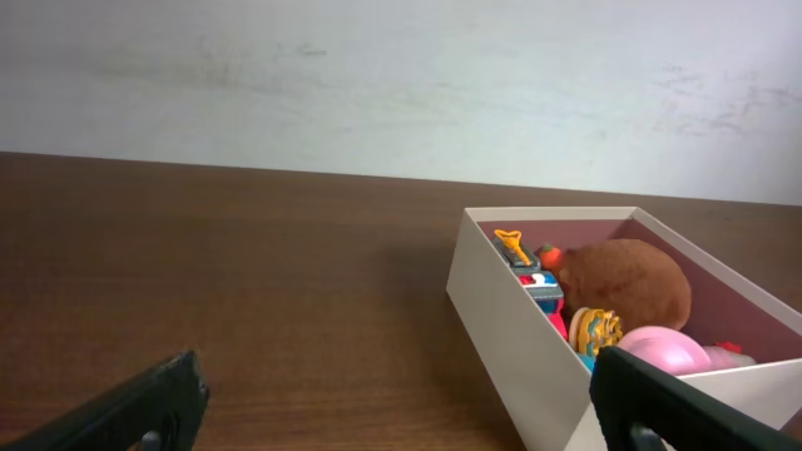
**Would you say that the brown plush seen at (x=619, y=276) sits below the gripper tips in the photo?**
No.

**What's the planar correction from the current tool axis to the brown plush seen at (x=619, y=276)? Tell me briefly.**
Shift 18.0 cm to the right and 11.2 cm down.

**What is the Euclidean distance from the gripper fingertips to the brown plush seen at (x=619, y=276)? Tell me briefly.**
Around 30.0 cm to the brown plush seen at (x=619, y=276).

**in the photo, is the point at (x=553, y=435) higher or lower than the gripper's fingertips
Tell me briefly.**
In the photo, the point at (x=553, y=435) appears lower than the gripper's fingertips.

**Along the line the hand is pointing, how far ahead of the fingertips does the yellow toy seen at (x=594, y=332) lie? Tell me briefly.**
It's 17.2 cm.

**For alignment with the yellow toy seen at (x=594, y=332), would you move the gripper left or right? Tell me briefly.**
The answer is right.

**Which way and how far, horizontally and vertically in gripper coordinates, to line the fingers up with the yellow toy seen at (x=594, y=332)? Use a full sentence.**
Move the gripper 14.8 cm to the right and 13.7 cm down.

